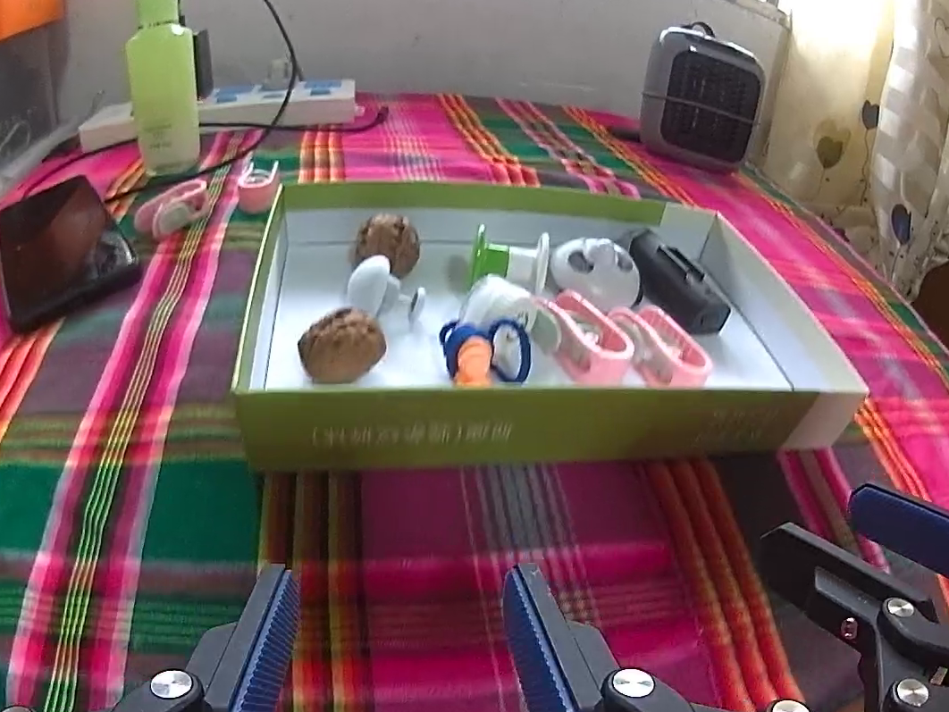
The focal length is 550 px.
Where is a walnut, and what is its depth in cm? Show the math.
Pixel: (342, 344)
Opposite edges: (305, 370), (377, 322)
Apparent size = sqrt((377 - 305)^2 + (370 - 322)^2) = 87 px
Real size: about 2.9 cm
Distance = focal length * real size / apparent size = 550 * 2.9 / 87 = 18.3 cm
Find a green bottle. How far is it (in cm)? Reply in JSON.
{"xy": [158, 54], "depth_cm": 27.2}
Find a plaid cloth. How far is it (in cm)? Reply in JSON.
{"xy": [34, 517], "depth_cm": 15.4}
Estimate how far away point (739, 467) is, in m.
0.180
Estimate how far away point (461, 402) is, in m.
0.153
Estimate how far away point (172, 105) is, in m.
0.302
